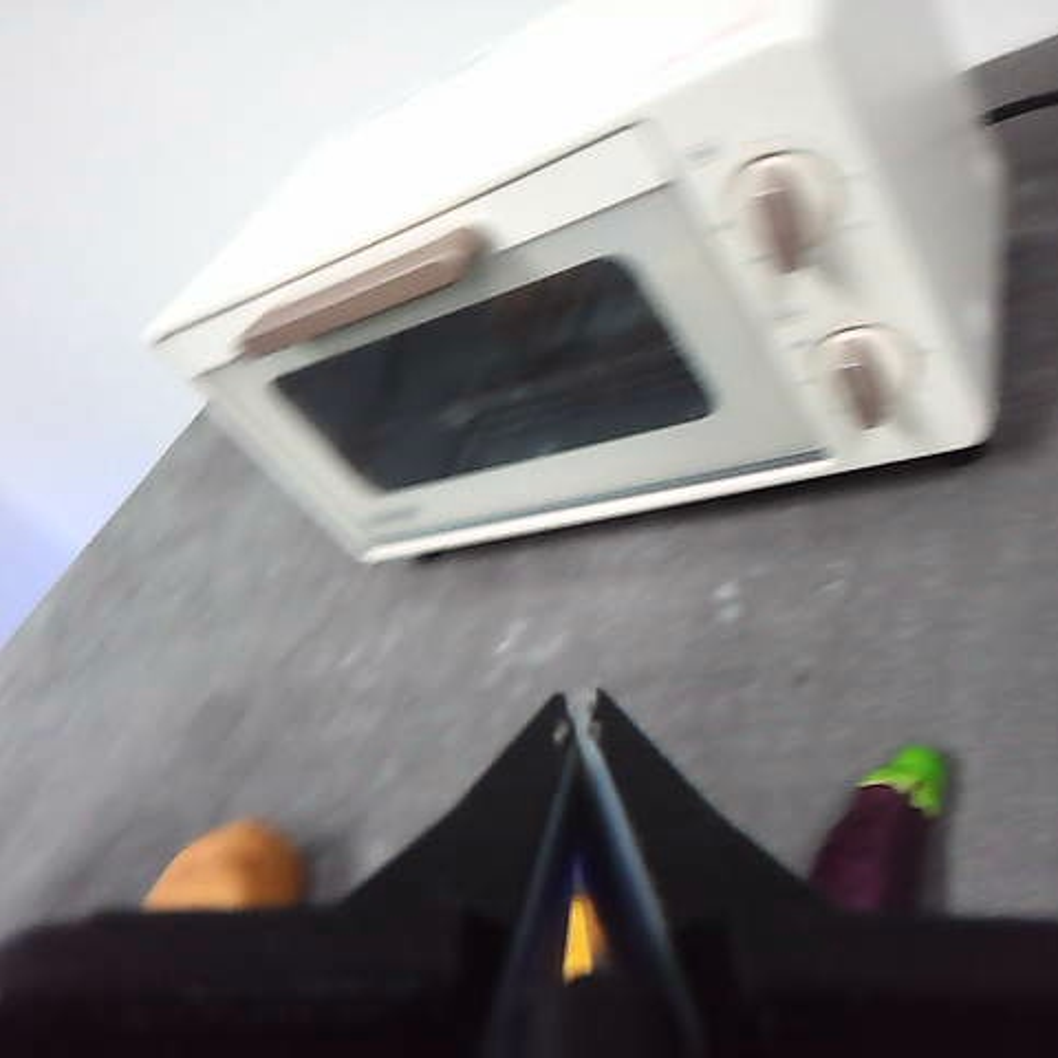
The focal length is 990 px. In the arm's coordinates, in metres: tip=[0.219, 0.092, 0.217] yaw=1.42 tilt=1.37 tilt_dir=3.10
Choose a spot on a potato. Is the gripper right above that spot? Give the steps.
Potato: at (228, 867)
Where the gripper would land: below the image
Gap right in the image ~ -0.247 m
Gap up in the image ~ 0.167 m
Image right, in the arm's axes = (cos(yaw), sin(yaw)) = (cos(1.42), sin(1.42)) = (0.150, 0.989)
Image up, in the arm's axes = (-sin(yaw), cos(yaw)) = (-0.989, 0.150)
Move = gap right * image right + gap up * image up = -0.247 * (0.150, 0.989) + 0.167 * (-0.989, 0.150) = (-0.202, -0.219) m
Goal = tip + move = (0.219, 0.092) + (-0.202, -0.219) = (0.017, -0.127) m
Length of the move = sqrt((-0.202)**2 + (-0.219)**2) = 0.298 m
Lined up (within 0.02 m)? 0.298 >= 0.02, so no
